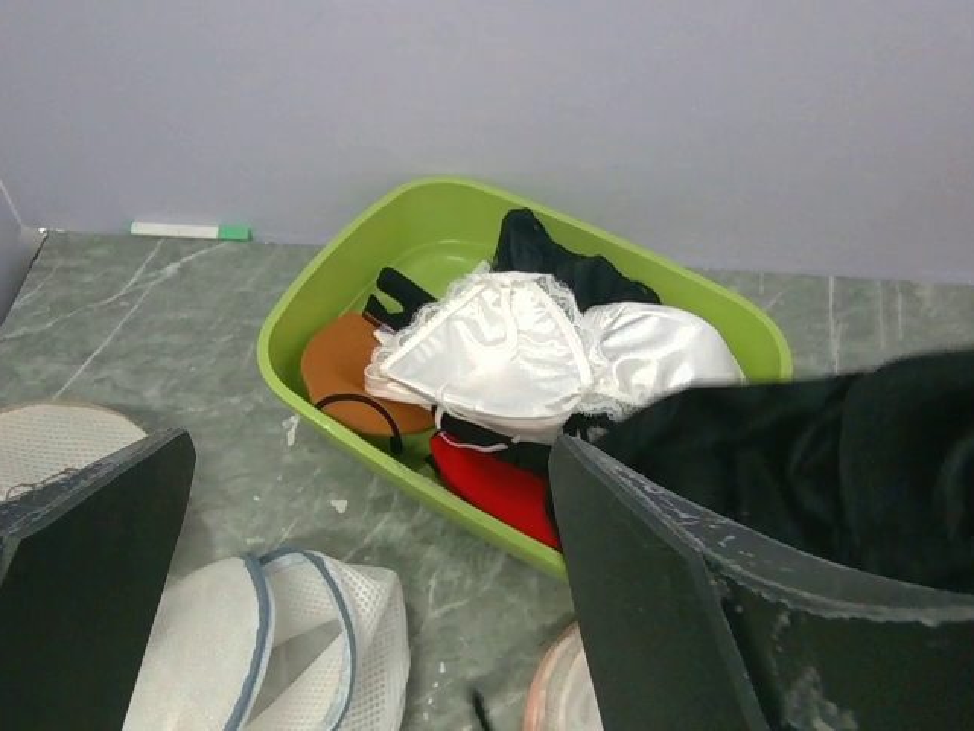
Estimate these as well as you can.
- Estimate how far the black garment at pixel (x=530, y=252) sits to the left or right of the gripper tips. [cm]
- 11 centimetres right
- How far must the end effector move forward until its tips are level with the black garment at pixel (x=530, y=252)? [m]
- 0.32 metres
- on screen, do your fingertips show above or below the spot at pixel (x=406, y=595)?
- above
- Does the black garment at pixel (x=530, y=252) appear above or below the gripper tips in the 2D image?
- above
